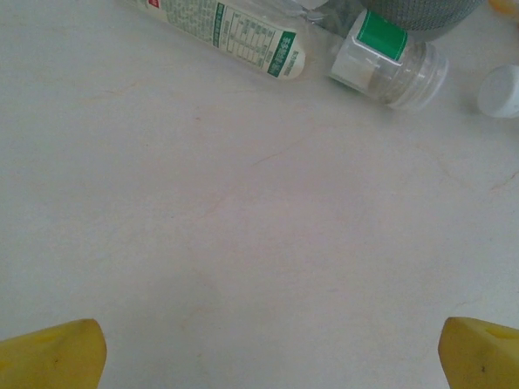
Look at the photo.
Cutting the print down the middle and keeping only the right piece, would you still have most of the green label located at (387,52)? Yes.
Where, left or right, would the white cap located at (508,90) be in a top-bottom flipped copy of the picture? Right.
In the camera's view, shifting the gripper which way, right or left, would narrow the sideways gap to the white cap located at (508,90)? Right.
Listing them left to right as the camera sees them, which should I name first, the green label located at (387,52) or the white label located at (249,39)? The white label.
